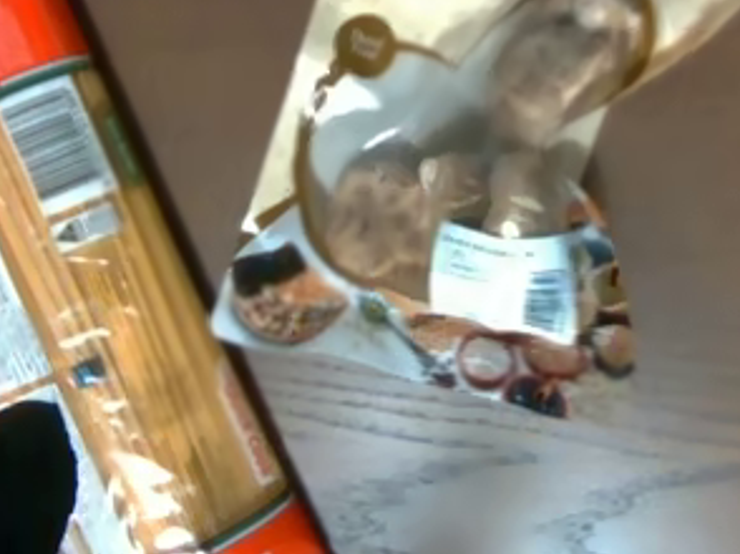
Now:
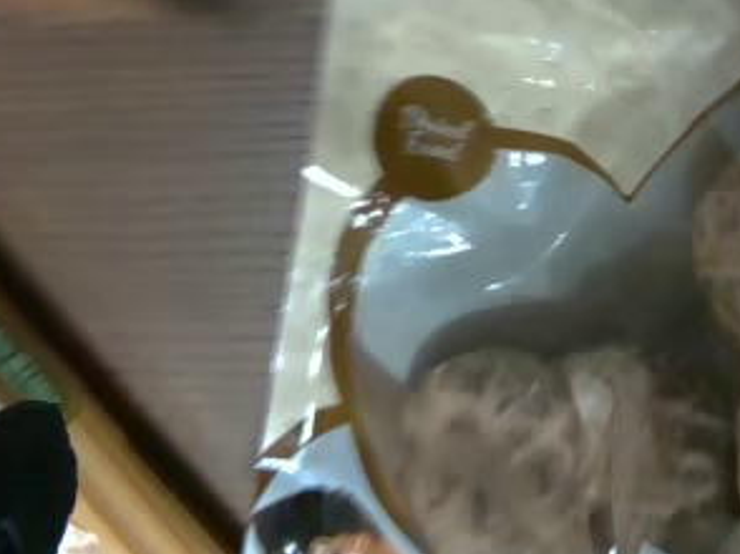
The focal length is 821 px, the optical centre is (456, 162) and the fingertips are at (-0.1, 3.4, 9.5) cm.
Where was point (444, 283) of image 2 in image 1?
[362, 126]
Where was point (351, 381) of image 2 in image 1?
[303, 179]
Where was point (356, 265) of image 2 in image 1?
[316, 111]
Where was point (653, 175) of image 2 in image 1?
[466, 57]
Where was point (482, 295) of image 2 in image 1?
[381, 136]
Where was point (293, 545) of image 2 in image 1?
[251, 286]
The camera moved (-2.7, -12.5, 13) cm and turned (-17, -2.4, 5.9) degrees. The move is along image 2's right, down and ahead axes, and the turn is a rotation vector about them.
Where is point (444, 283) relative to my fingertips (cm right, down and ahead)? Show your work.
In image 1: (362, 126)
Lens distortion: small
With the camera's turn undone = (362, 126) rotated by (17, 2.4, -5.9) degrees = (376, -119)
Shift in y = -119 - 283 = -402 px
Pixels from centre = -119 - 162 = -281 px
Depth = (focal length × move down - pixels from centre × move ahead) / shift = (821 × (-12.5) - (-281) × 13) / (-402) = (-10262.5 - (-3653)) / (-402) = -6609.5 / (-402) = 16.4 cm
Right of the camera = (x - centre x) × depth / focal length = (444 - 456) × 16.4 / 821 = -0.2 cm
Down from the camera = (y - centre y) × depth / focal length = (283 - 162) × 16.4 / 821 = 2.4 cm
Offset = (right, down, depth) - fingertips = (-0.2, 2.4, 16.4) - (-0.1, 3.4, 9.5) = (-0.1, -1.0, 6.9) cm
Is that point where the fingertips would close? no
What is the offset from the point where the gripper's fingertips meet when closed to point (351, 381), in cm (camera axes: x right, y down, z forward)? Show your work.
In image 1: (303, 179)
Lens distortion: small
With the camera's turn undone = (303, 179) rotated by (17, 2.4, -5.9) degrees = (323, -55)
Shift in y = -55 - 381 = -436 px
Pixels from centre = -55 - 162 = -217 px
Depth = (focal length × move down - pixels from centre × move ahead) / shift = (821 × (-12.5) - (-217) × 13) / (-436) = (-10262.5 - (-2821)) / (-436) = -7441.5 / (-436) = 17.1 cm
Right of the camera = (x - centre x) × depth / focal length = (351 - 456) × 17.1 / 821 = -2.2 cm
Down from the camera = (y - centre y) × depth / focal length = (381 - 162) × 17.1 / 821 = 4.6 cm
Offset = (right, down, depth) - fingertips = (-2.2, 4.6, 17.1) - (-0.1, 3.4, 9.5) = (-2.1, 1.2, 7.6) cm
Is that point where the fingertips would close? no
